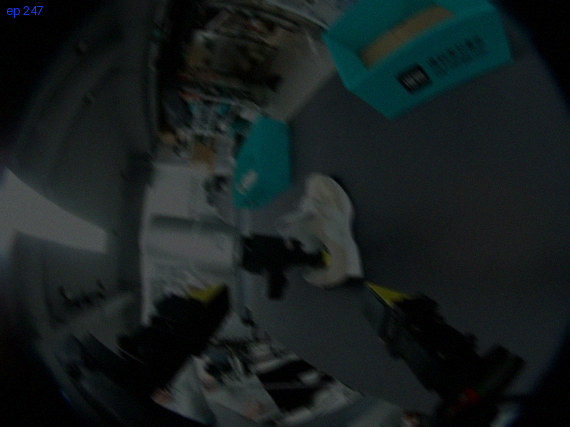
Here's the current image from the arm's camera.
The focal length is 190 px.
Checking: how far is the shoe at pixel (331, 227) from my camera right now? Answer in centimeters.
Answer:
By my estimate, the shoe at pixel (331, 227) is 39.5 centimeters from the camera.
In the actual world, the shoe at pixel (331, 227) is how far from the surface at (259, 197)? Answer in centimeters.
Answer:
A string stretched from the shoe at pixel (331, 227) to the surface at (259, 197) would measure 48.5 centimeters.
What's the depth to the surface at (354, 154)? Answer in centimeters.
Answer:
The surface at (354, 154) has a depth from the camera of 42.9 centimeters.
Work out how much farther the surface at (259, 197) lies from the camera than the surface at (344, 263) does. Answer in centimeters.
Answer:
Subtracting the depth of the surface at (344, 263) from that of the surface at (259, 197) gives 41.3 centimeters.
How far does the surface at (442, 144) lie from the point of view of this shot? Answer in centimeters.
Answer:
The camera sees the surface at (442, 144) at a depth of 23.9 centimeters.
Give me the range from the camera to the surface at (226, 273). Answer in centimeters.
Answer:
The camera is separated from the surface at (226, 273) by 29.9 centimeters.
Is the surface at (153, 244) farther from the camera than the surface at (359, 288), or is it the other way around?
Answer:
From the camera's viewpoint, the farther of the surface at (153, 244) and the surface at (359, 288) is the surface at (359, 288).
